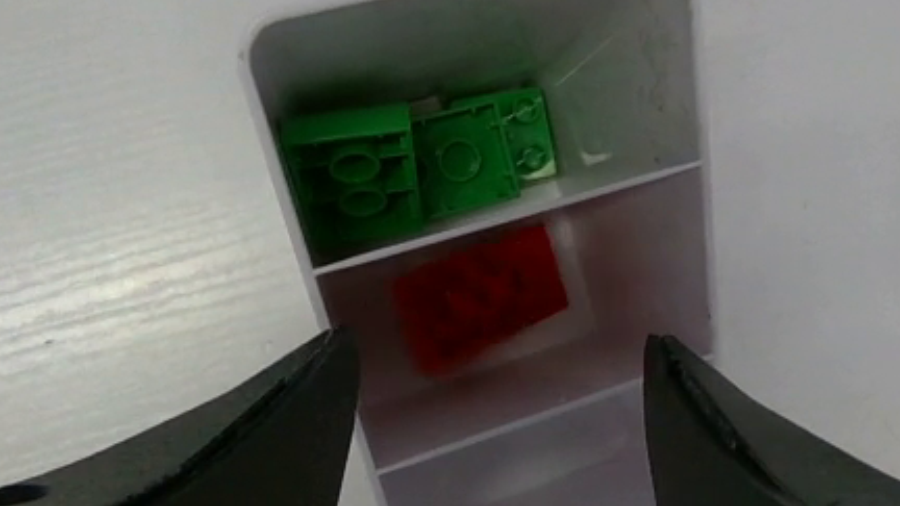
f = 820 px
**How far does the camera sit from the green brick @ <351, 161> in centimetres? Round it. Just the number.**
22

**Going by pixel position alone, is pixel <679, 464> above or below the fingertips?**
Below.

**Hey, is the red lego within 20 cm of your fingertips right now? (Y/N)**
Y.

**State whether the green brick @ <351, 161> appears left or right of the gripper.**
left

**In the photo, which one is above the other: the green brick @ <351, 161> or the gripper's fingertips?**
The green brick @ <351, 161>.

